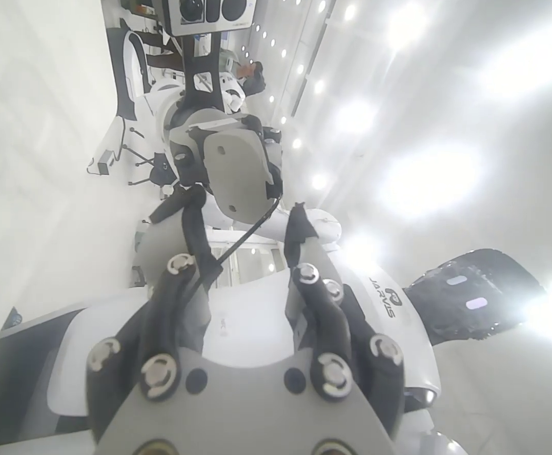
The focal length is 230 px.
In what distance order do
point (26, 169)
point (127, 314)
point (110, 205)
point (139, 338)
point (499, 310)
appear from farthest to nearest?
point (110, 205) > point (499, 310) > point (127, 314) > point (26, 169) > point (139, 338)

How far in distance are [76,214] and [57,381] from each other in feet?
6.017

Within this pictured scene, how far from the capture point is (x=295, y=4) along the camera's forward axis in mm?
5551

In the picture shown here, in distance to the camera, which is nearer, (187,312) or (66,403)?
(187,312)

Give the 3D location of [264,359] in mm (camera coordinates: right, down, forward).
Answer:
(-21, 199, 357)

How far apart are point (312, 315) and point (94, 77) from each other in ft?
1.943

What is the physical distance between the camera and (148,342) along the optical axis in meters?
0.065

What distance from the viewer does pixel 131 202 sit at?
2.917 m

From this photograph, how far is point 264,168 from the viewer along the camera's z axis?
0.125m

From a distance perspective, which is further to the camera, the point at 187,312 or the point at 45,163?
the point at 45,163

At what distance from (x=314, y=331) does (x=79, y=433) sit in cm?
44.0

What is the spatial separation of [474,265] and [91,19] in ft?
3.017

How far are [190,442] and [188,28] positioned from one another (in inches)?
8.11

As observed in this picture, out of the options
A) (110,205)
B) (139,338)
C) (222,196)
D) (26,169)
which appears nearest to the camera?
(139,338)

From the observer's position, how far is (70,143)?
1.119 feet

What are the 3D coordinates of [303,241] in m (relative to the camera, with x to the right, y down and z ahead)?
(0.012, 0.006, 0.113)

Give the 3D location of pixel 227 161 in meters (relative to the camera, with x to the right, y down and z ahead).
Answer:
(-0.030, -0.040, 0.132)

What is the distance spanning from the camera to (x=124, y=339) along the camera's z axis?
2.69 inches

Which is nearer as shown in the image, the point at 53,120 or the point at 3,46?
the point at 3,46

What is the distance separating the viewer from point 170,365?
0.192 ft

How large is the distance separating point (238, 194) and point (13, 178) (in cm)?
29.1

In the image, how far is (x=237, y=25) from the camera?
157 mm

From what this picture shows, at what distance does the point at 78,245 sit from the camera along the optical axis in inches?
64.46
